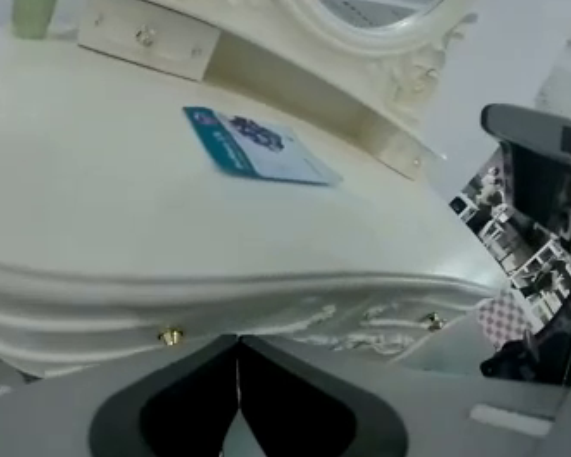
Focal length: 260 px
the depth at the spot at (464, 83)?
The spot at (464, 83) appears at a camera distance of 60.5 cm.
hey which is further back, the spot at (202, 83) or the spot at (128, 150)
Of the spot at (202, 83) and the spot at (128, 150), the more remote from the camera is the spot at (202, 83).
Tell me the distance from the viewpoint to the spot at (7, 225).
The distance between the lens and the spot at (7, 225) is 7.5 cm.
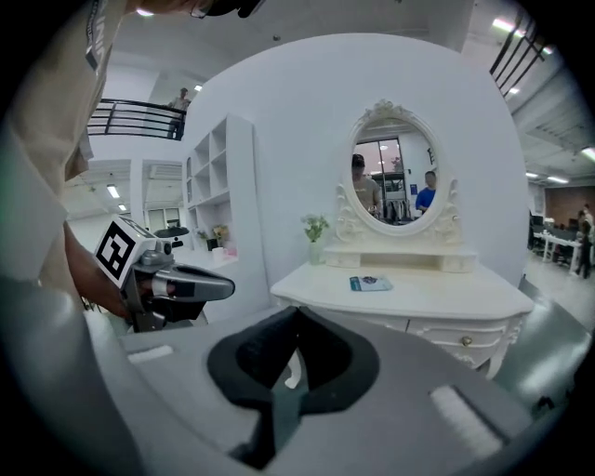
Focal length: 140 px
the depth at the spot at (412, 134)?
The spot at (412, 134) appears at a camera distance of 52.6 cm.
hey which is further back, the white dressing table located at (419, 296) or the blue card located at (372, 283)
Of the white dressing table located at (419, 296) and the blue card located at (372, 283), the more remote from the camera is the blue card.
Tell me the distance from the viewpoint to the spot at (188, 153).
The distance between the lens and the spot at (188, 153) is 132.1 cm.
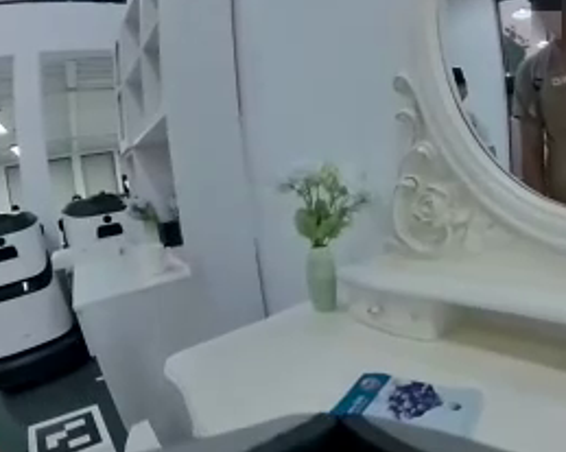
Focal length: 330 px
the depth at the spot at (466, 339)?
The spot at (466, 339) appears at a camera distance of 43.2 cm.
hey which is further back, the spot at (71, 116) or the spot at (215, 151)
Of the spot at (71, 116) and the spot at (215, 151), the more remote from the camera is the spot at (71, 116).
Tell me the distance from the viewpoint to the spot at (274, 335).
The distance between the lens and the spot at (274, 335) is 56.4 cm.
